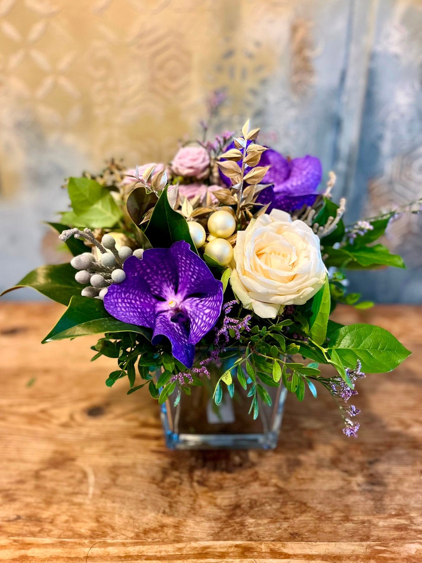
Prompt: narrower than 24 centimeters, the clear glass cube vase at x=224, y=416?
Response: yes

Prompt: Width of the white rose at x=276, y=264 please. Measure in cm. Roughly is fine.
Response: 7 centimeters

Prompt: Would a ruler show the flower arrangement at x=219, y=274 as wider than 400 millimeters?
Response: no

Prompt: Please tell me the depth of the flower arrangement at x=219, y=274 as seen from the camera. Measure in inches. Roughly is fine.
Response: 13 inches

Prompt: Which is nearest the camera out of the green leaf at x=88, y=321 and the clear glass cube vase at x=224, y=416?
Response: the green leaf

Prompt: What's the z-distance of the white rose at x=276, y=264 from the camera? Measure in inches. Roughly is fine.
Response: 12 inches

